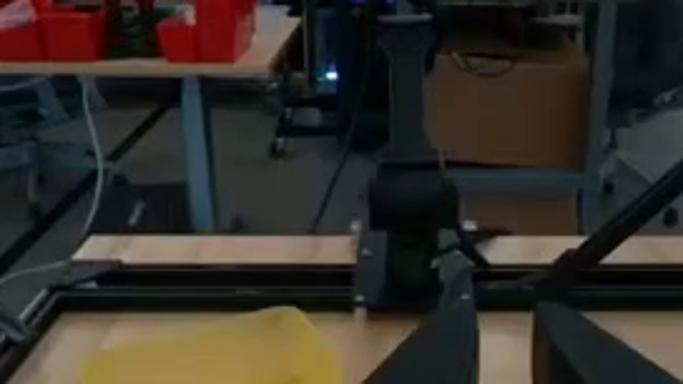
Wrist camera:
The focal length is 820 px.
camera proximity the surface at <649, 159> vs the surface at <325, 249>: surface at <325, 249>
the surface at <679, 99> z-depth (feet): 9.6
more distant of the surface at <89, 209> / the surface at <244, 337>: surface at <89, 209>
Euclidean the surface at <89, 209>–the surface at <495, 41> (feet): 5.5
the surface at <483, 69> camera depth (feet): 7.4
